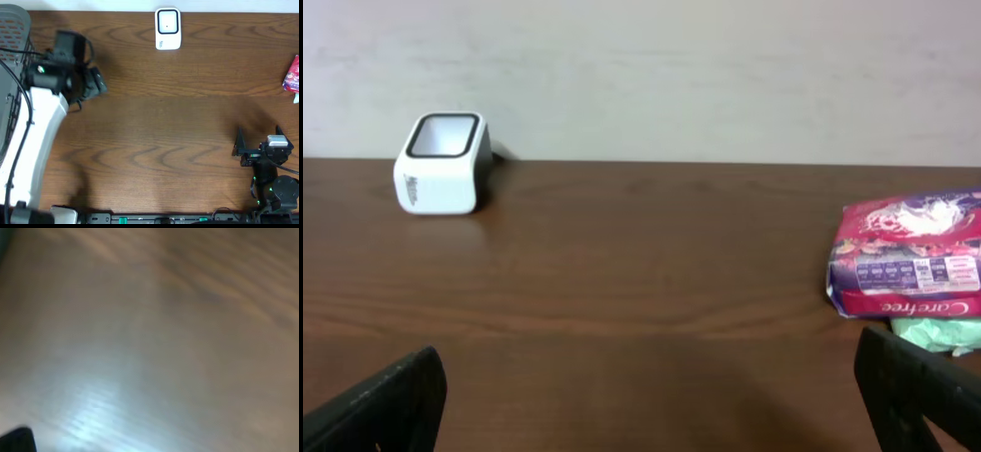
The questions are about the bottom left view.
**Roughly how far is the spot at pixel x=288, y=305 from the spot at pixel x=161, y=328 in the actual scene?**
~12.9 cm

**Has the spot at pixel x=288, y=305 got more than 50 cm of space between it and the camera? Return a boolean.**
False

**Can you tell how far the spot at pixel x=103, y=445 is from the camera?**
29.6 cm or so.

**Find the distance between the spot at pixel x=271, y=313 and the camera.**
Close to 28.4 cm.

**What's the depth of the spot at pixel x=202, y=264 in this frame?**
Maybe 28.3 cm.

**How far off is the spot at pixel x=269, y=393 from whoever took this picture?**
Maybe 28.8 cm.

